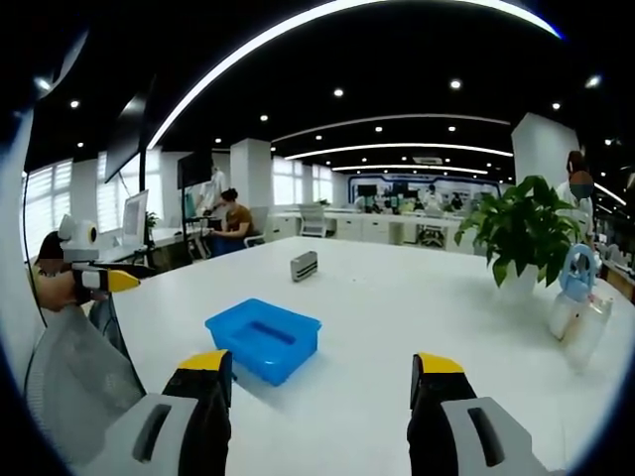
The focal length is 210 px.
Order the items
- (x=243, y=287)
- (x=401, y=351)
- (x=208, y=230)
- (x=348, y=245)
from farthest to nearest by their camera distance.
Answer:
(x=208, y=230), (x=348, y=245), (x=243, y=287), (x=401, y=351)

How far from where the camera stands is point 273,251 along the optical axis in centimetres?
100.1

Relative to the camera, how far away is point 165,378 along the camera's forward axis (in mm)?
215

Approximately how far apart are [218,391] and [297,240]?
1.191m

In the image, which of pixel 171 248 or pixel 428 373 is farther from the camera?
pixel 171 248

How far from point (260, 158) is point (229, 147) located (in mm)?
1141

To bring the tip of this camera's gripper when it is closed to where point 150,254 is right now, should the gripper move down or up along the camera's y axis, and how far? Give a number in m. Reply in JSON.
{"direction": "up", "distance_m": 0.056}

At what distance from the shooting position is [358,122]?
11.325ft

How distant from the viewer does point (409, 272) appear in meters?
0.684

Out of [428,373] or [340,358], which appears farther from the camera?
[340,358]

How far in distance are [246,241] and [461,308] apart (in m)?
2.083

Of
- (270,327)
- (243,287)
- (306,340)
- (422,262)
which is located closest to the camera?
(306,340)

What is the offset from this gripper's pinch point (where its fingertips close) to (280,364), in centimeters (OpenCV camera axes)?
(-5.5, 8.0, 11.1)

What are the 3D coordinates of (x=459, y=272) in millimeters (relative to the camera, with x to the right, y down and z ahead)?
(512, 70, 646)

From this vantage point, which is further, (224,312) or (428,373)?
(224,312)

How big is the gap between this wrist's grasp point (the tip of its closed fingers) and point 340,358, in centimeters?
21.0

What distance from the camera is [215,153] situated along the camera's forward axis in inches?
163.65

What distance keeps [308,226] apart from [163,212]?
3.070 m

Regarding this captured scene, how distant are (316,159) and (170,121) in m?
4.307

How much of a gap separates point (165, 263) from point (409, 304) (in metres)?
2.784

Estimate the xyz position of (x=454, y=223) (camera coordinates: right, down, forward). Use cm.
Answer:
(177.3, -39.0, 233.8)

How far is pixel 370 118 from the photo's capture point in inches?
125.18

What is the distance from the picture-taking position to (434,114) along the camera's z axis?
8.814ft

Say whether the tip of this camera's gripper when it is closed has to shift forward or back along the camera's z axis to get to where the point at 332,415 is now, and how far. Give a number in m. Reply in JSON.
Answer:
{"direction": "forward", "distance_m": 0.073}

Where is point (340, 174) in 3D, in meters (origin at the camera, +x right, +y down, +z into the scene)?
(0.596, -2.316, 5.807)

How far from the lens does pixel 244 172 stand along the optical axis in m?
3.628

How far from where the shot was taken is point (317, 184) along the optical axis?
223.67 inches
